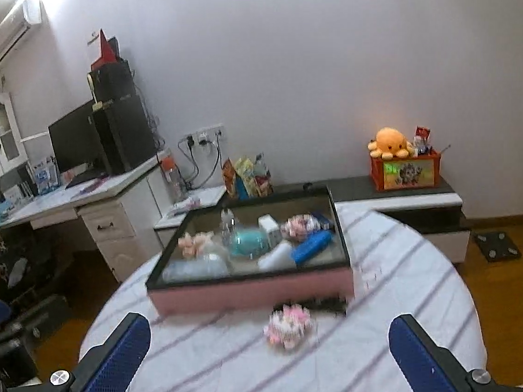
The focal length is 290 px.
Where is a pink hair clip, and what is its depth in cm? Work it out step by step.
Position in the image: (290, 325)
Edge pixels: (272, 313), (303, 339)
Span in the image = sqrt((303 - 272)^2 + (339 - 313)^2) = 40 px
Real span: about 4.6 cm
Depth = focal length * real span / span in the image = 290 * 4.6 / 40 = 33.4 cm
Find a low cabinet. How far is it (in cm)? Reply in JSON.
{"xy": [413, 196], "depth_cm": 115.0}
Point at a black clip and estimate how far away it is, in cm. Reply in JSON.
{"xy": [327, 305], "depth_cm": 33.8}
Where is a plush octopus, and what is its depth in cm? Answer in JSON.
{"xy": [389, 143], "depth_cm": 113.7}
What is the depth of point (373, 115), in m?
1.27
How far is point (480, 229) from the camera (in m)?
1.42
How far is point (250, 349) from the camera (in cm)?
31.6
